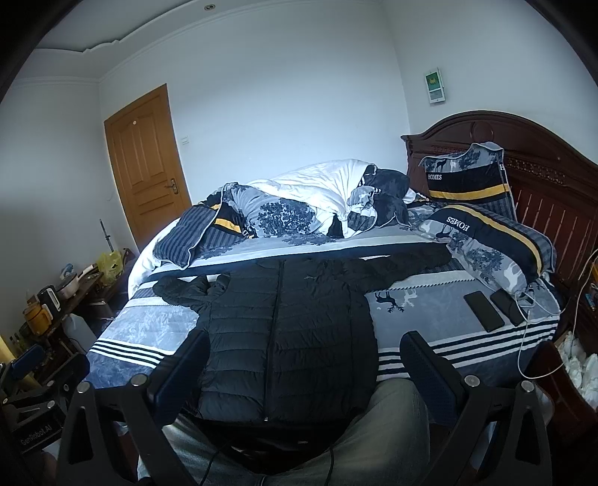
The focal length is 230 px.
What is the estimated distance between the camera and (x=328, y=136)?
6.596 ft

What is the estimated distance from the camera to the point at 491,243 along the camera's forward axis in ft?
2.138

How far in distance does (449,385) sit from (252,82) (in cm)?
252.1

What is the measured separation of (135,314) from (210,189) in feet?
5.754

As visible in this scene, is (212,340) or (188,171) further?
(188,171)

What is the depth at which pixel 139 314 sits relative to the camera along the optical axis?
0.807 m

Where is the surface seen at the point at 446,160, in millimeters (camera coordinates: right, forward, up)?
(883, 1104, 631)

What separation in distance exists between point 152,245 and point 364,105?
7.353 ft

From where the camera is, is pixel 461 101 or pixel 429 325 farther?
pixel 461 101

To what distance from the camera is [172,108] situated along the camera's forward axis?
1.739 m

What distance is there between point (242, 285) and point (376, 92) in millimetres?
2263

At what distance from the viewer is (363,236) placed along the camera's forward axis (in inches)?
43.42

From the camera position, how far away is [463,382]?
6.3cm

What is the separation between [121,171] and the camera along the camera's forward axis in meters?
1.993

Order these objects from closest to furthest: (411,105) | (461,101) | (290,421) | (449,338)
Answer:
(290,421) < (449,338) < (461,101) < (411,105)

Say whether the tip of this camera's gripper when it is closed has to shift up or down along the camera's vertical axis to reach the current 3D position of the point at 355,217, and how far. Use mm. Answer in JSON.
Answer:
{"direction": "up", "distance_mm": 269}

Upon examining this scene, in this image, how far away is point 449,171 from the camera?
1.084 meters

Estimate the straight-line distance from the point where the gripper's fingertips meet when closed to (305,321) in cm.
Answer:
49.9

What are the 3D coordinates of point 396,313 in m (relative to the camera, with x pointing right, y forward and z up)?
(0.271, 0.614, -0.144)

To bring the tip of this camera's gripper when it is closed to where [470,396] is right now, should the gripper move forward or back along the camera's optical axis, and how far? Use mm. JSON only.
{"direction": "back", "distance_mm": 75}

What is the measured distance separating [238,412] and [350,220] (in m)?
0.984

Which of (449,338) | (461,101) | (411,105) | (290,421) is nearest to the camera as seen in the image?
(290,421)

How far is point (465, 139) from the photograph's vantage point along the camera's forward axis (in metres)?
1.097

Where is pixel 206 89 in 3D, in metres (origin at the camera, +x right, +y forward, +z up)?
(-0.979, 1.684, 1.780)

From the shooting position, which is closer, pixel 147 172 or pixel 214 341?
pixel 214 341

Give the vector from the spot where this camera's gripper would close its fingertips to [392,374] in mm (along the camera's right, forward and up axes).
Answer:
(202, 323, -216)

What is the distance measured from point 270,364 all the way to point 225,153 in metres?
2.181
